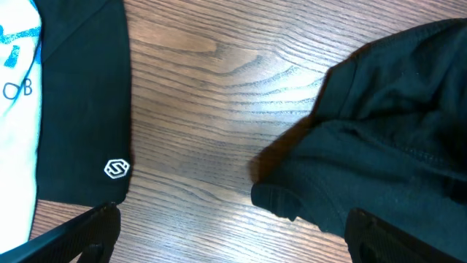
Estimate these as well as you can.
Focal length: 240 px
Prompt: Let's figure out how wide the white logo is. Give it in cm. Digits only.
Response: 1.9

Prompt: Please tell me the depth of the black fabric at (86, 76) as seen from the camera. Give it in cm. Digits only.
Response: 19.8

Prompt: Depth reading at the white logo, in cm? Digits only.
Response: 20.2

